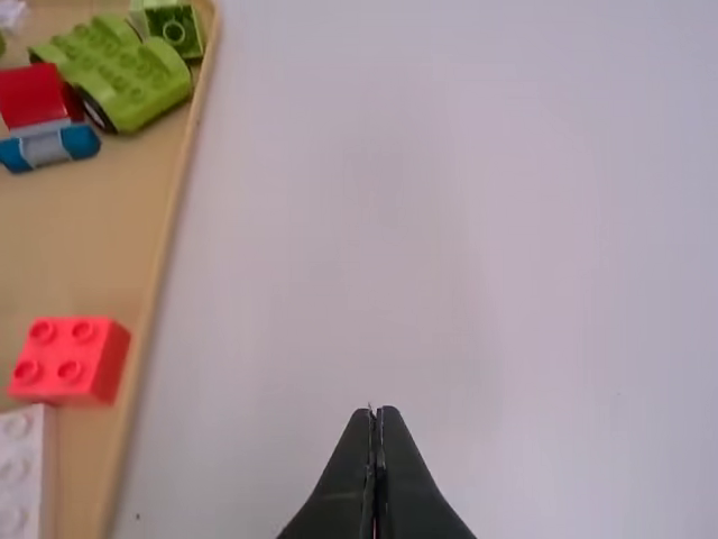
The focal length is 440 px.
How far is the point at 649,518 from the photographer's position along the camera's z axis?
16.5 cm

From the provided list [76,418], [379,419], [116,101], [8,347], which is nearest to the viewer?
[379,419]

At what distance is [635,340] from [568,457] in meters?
0.065

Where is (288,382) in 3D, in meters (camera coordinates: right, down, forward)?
(-0.035, 0.047, 0.189)

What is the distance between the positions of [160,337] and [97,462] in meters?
0.055

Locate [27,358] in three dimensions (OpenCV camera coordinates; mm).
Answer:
(-133, 33, 169)

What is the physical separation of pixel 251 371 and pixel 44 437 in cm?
7.9

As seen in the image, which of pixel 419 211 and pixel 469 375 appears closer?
pixel 469 375

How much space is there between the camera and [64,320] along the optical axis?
0.178 m

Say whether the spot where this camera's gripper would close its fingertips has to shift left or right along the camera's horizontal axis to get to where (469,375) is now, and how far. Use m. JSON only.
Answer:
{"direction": "right", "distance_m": 0.044}

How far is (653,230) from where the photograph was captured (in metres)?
0.230

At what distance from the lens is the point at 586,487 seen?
0.556ft

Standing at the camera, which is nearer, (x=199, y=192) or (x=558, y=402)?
(x=558, y=402)

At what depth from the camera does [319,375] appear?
7.51 inches

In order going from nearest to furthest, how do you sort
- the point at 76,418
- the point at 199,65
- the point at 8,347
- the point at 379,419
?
the point at 379,419 < the point at 76,418 < the point at 8,347 < the point at 199,65

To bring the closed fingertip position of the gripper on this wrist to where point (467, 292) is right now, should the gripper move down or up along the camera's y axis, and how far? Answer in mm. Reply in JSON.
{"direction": "up", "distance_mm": 25}

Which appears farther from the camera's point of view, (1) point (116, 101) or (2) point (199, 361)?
(1) point (116, 101)

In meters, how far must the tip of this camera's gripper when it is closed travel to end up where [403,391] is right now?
0.095

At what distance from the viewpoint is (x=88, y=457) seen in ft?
0.537

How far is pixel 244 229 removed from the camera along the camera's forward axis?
229mm

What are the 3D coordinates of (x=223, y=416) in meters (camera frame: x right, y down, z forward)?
(-0.060, 0.059, 0.182)

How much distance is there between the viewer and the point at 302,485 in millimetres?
169

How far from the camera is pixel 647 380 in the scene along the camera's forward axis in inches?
7.51

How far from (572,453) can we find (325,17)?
1.069 feet

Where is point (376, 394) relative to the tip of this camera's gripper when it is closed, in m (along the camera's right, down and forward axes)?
(0.003, 0.017, 0.092)

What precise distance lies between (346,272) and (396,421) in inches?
5.40

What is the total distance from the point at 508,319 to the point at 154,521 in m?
0.168
